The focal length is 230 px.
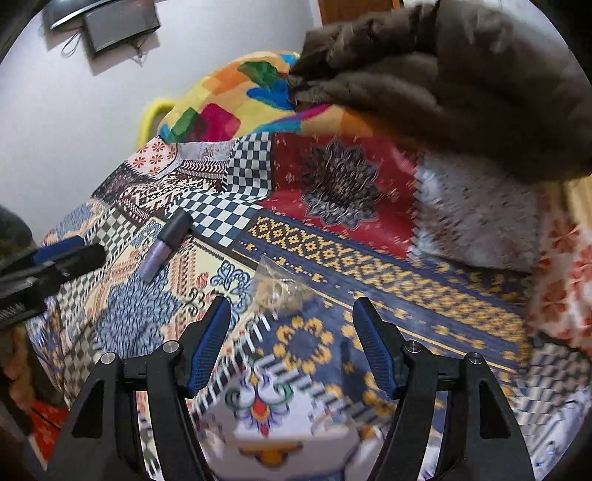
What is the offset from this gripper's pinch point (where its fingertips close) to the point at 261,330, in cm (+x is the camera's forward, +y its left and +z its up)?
(4.0, 2.3, -3.0)

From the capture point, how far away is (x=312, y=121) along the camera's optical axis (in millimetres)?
266

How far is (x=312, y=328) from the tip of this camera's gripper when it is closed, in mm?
45

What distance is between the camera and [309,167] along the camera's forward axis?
297 mm

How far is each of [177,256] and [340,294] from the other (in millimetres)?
180

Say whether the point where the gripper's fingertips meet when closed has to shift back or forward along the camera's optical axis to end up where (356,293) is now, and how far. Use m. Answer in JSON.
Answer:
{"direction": "forward", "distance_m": 0.042}

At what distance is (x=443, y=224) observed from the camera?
202mm

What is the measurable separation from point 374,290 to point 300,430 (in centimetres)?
12.0

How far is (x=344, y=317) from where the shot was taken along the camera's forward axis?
0.163 meters

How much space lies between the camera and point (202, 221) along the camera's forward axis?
0.264 meters

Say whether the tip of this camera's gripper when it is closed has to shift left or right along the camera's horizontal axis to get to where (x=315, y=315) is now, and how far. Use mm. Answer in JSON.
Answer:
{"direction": "right", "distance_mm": 19}

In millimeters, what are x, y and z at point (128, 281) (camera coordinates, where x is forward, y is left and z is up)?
(233, 202, -46)

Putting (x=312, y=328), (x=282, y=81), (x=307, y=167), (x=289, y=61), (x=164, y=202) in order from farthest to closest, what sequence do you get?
(x=289, y=61) → (x=282, y=81) → (x=164, y=202) → (x=307, y=167) → (x=312, y=328)

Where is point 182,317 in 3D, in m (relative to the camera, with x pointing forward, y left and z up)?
(0.188, 0.099, -0.067)

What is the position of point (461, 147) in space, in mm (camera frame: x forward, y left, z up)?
(173, -183, 103)

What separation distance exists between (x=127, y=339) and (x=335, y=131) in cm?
34.0

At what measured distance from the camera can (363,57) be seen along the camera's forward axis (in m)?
0.207

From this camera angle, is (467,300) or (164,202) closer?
(467,300)

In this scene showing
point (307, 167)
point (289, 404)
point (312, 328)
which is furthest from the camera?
point (307, 167)

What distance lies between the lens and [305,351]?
6.01 inches

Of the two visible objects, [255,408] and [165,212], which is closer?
[255,408]

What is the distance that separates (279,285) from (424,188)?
0.181 meters

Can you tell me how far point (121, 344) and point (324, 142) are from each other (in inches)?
13.34

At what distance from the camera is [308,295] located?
0.180 meters

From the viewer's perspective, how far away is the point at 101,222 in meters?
0.310

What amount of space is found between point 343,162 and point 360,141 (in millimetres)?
35

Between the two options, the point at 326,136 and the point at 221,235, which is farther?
the point at 326,136
